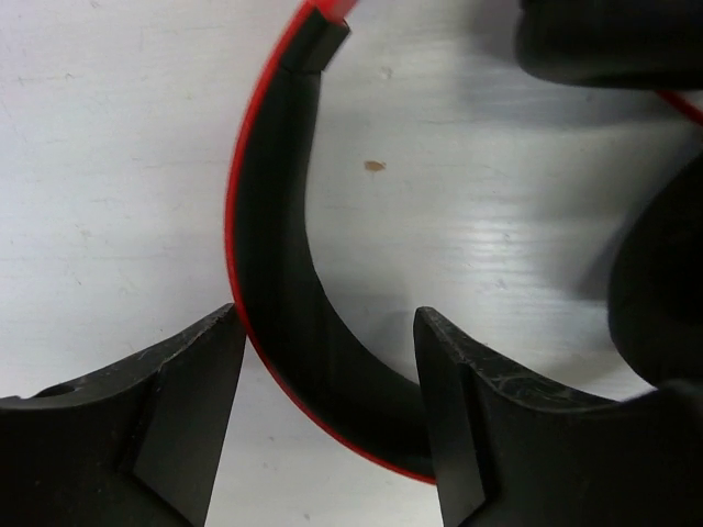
the ear cup seen at x=659, y=287 lateral displacement - right 103 millimeters
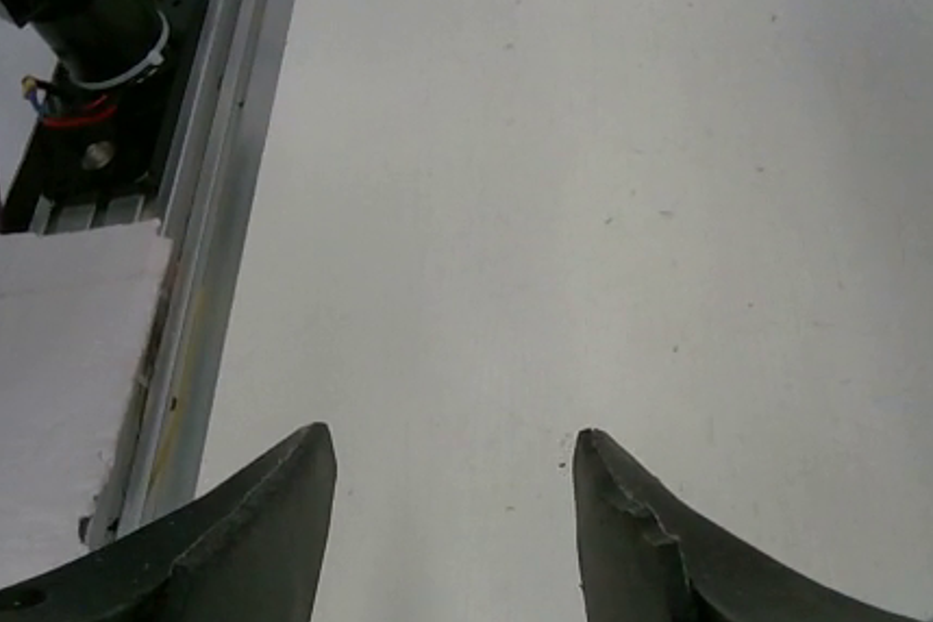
the aluminium rail seen at x=214, y=212 lateral displacement - left 137 millimeters
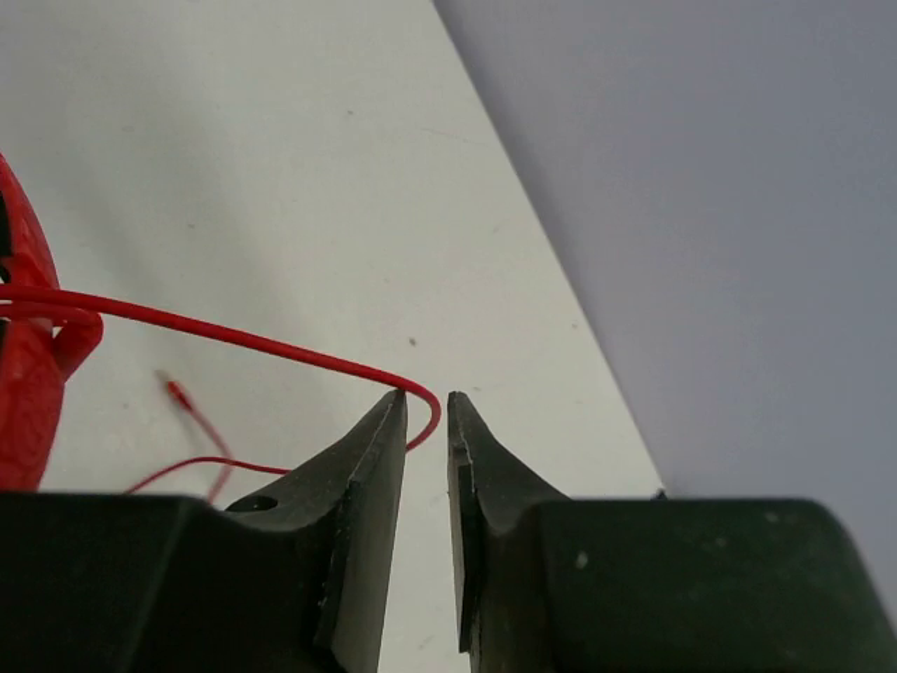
the plug seen at x=178, y=397 lateral displacement - left 164 millimeters
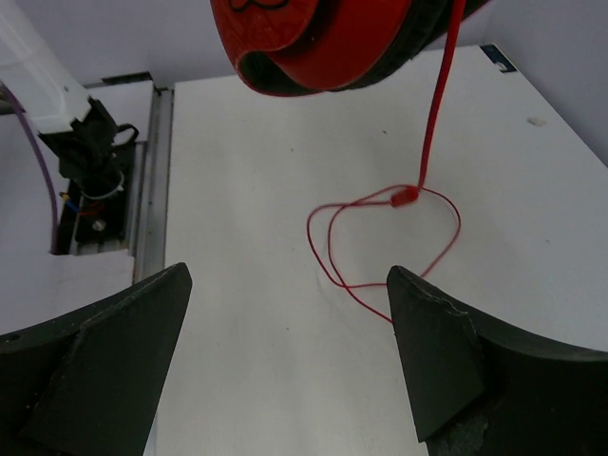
the ear cup seen at x=323, y=43 lateral displacement - right 13 millimeters
